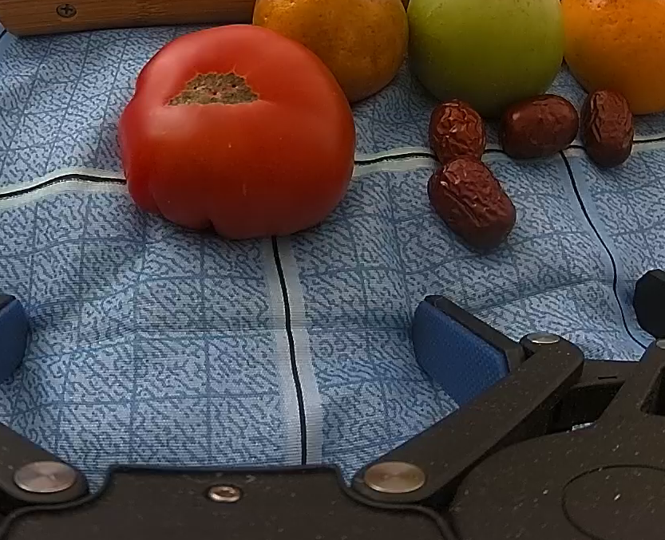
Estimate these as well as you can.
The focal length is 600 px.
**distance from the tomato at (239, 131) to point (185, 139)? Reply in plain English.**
The segment joining the tomato at (239, 131) and point (185, 139) has a length of 13 millimeters.

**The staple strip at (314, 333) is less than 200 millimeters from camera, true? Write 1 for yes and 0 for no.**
I can't find the staple strip in this picture.

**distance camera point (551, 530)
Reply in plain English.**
Along the camera's viewing axis, point (551, 530) is 57 millimeters out.

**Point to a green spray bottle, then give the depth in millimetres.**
I don't see any green spray bottle in this image.

